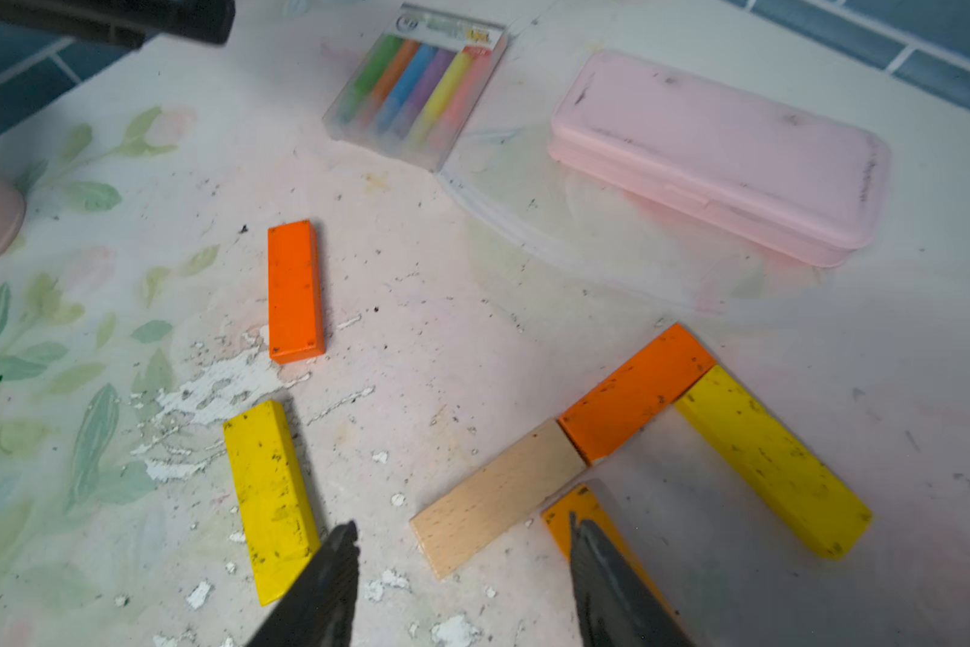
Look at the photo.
fingers to the yellow block seen at column 797, row 486 how far
a) 8 in b) 28 in c) 15 in d) 54 in
a)
Relative to where the hand is now, is the orange block seen at column 661, row 373 left or right?
a) left b) right
b)
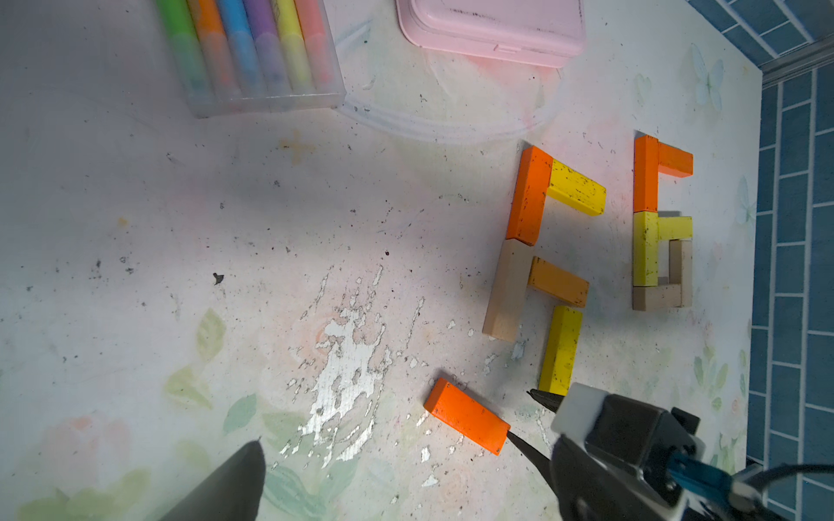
fingers to the orange block seen at column 453, row 407 how far
a) 30 in b) 3 in c) 14 in d) 7 in
d)
Relative to where the hand is now, is the yellow block seen at column 571, row 189 left or right?
a) right b) left
a)
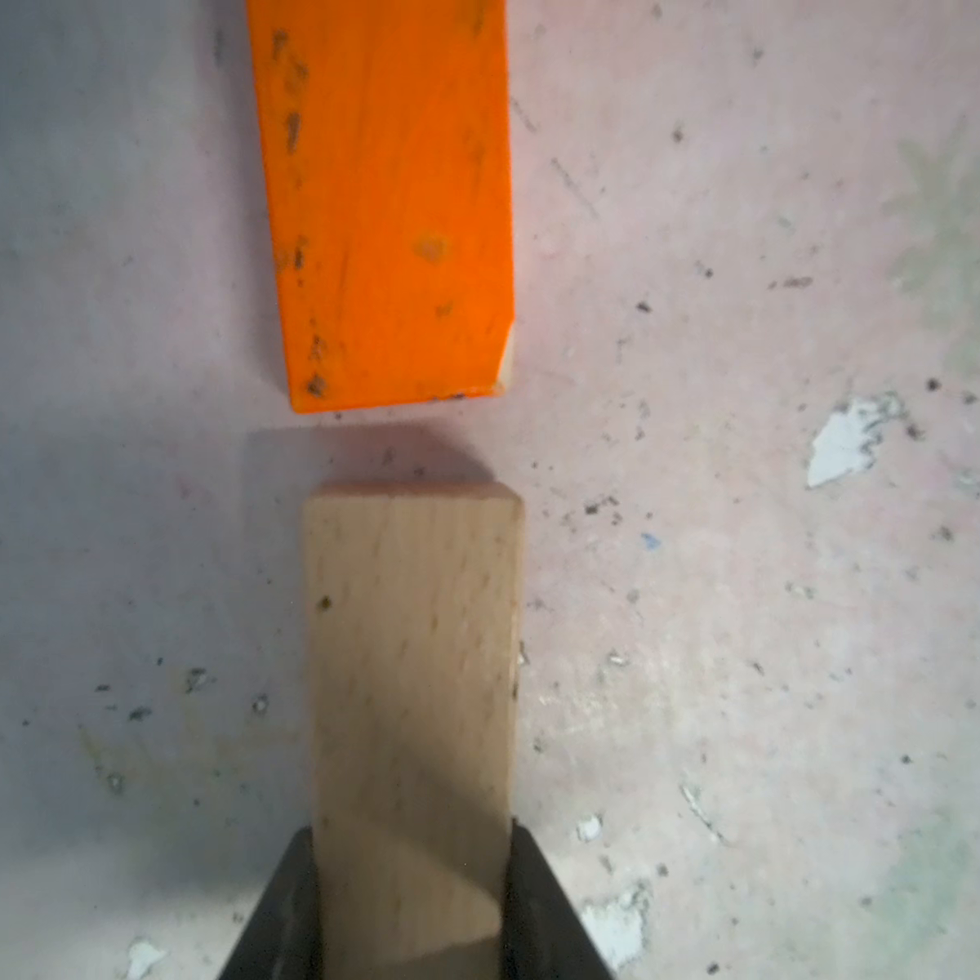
fingers to the orange block seen at column 380, row 79 how far
a) 3 in b) 4 in
b)
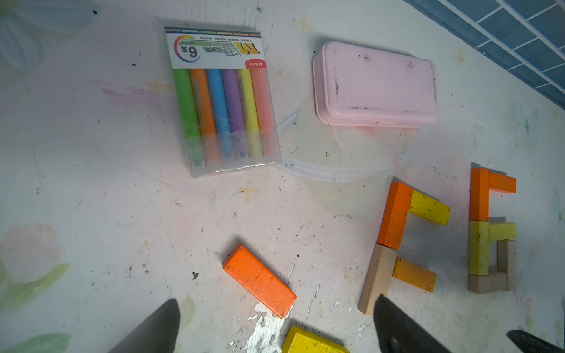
fingers to the orange block seen at column 244, row 267 how far
a) 1 in b) 2 in c) 3 in d) 5 in
d)
